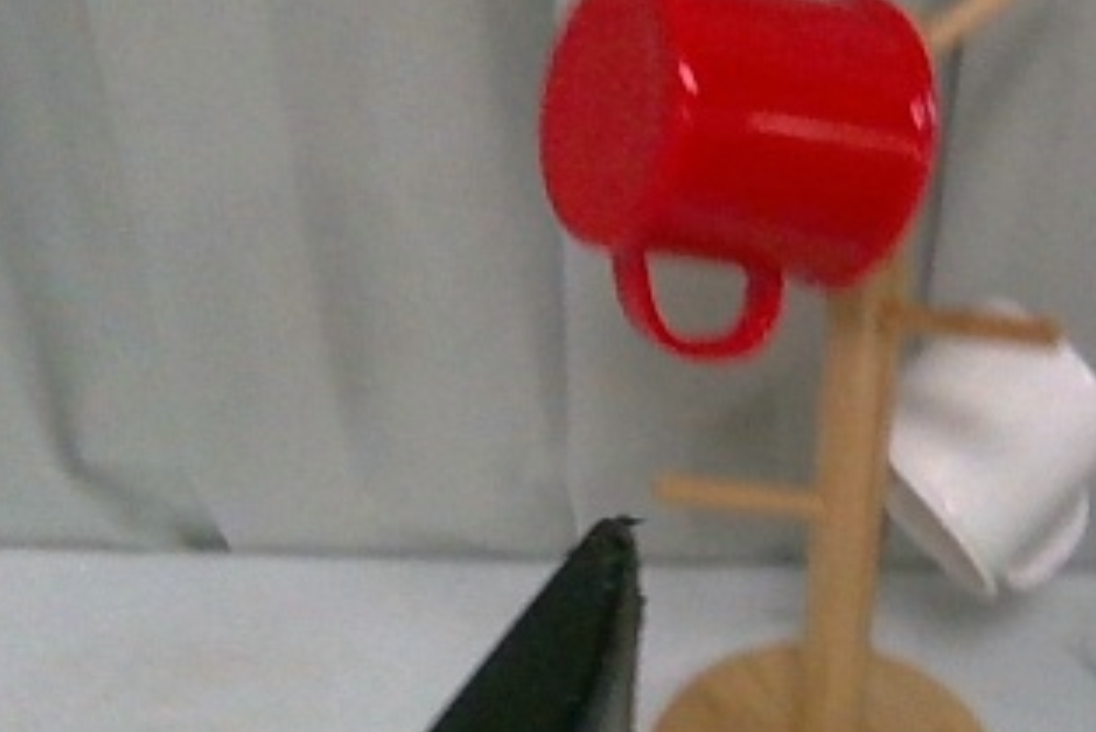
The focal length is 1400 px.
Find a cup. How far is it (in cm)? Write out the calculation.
Position in the image: (747, 127)
Endpoints: (540, 143), (922, 193)
Span in pixels = √((922 - 540)² + (193 - 143)²) = 385 px
Physical span ≈ 8.9 cm
Depth = focal length × physical span / span in pixels = 1400 × 8.9 / 385 = 32.4 cm
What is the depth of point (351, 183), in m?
0.452
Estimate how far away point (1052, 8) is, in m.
0.407
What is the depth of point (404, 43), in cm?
42.6
